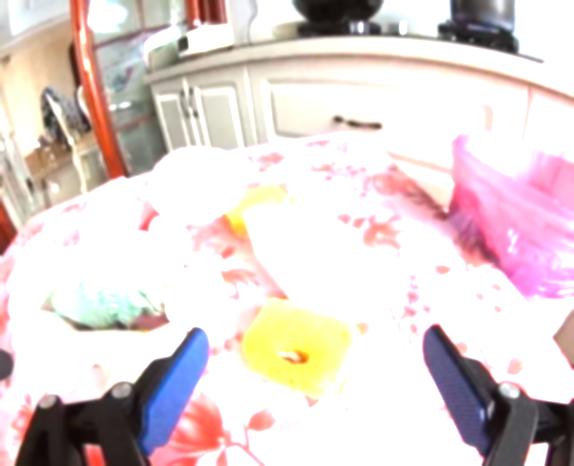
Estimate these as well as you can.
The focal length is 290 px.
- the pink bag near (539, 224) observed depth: 19cm
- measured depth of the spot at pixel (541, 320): 23cm
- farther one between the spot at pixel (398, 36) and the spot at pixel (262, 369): the spot at pixel (398, 36)
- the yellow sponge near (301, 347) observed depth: 17cm
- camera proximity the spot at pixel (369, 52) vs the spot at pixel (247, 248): the spot at pixel (247, 248)
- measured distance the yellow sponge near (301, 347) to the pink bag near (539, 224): 23cm
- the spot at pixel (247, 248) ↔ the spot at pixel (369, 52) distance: 49cm
